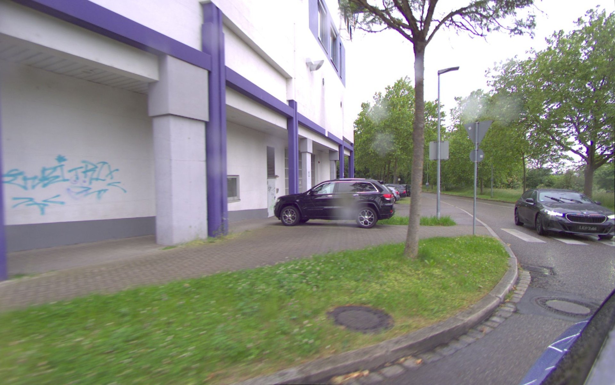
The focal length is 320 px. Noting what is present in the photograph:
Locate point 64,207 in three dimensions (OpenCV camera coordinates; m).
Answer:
(-5.58, 0.41, 7.42)

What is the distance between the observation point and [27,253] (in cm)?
636

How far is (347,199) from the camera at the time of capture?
37.8 ft

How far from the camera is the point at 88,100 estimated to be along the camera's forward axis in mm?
7859

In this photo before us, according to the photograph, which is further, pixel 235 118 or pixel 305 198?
pixel 235 118

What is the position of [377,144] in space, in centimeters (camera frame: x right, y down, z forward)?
(861, -497, 3692)

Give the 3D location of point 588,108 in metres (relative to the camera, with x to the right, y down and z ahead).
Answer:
(20.97, -5.69, 23.39)

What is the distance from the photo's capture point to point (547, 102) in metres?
27.2

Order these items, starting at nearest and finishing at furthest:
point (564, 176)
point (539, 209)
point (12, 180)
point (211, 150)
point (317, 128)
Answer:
point (12, 180) < point (211, 150) < point (539, 209) < point (317, 128) < point (564, 176)

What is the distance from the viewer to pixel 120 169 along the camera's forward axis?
8.61 meters

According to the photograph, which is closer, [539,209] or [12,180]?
[12,180]

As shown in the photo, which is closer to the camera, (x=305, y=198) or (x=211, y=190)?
(x=211, y=190)

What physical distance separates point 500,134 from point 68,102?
34405 mm

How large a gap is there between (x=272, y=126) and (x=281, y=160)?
14.4ft

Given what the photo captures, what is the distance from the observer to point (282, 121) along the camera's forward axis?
1474 cm

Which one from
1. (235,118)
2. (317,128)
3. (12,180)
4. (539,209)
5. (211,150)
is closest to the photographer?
(12,180)

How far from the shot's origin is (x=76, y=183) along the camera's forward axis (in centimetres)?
764

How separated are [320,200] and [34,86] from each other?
8.55 meters

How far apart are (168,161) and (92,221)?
2539 mm

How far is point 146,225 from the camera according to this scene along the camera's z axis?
30.2 ft

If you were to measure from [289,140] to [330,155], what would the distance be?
44.3 feet

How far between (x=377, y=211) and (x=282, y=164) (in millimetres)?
9609

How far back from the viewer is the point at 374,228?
10701 mm
